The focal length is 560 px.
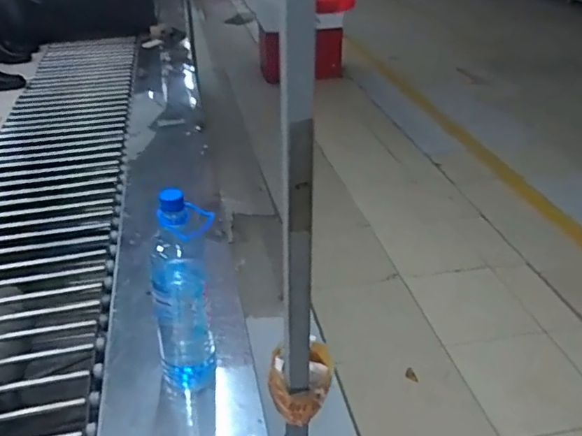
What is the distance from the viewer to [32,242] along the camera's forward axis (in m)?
1.281

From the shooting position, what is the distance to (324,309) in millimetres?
1967

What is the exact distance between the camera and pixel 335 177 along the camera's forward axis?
2625mm

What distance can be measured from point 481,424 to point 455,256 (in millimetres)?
788

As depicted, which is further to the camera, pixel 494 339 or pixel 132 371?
pixel 494 339

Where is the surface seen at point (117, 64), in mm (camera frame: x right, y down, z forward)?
(-739, -655, 2369)

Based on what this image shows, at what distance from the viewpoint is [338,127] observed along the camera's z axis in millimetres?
2932

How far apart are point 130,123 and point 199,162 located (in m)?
0.291

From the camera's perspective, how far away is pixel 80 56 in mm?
2394

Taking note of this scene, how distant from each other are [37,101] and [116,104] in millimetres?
267

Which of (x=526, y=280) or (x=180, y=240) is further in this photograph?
(x=526, y=280)

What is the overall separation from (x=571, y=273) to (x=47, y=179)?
1840 mm

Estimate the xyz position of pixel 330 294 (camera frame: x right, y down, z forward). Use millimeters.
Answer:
(145, 281, 2040)

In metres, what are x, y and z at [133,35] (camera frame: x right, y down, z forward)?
(-0.768, -0.890, 2.703)

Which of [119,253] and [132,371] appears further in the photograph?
[119,253]

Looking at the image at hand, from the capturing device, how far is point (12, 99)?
6.671ft

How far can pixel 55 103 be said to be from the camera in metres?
1.981

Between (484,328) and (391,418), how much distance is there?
1.719ft

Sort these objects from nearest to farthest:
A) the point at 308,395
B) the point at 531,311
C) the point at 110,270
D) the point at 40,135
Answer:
1. the point at 308,395
2. the point at 110,270
3. the point at 40,135
4. the point at 531,311

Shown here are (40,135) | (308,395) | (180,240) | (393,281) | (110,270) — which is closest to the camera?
(180,240)

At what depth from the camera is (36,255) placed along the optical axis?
4.111 feet

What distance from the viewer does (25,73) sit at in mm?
2154

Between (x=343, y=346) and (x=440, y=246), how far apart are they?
75.2 centimetres
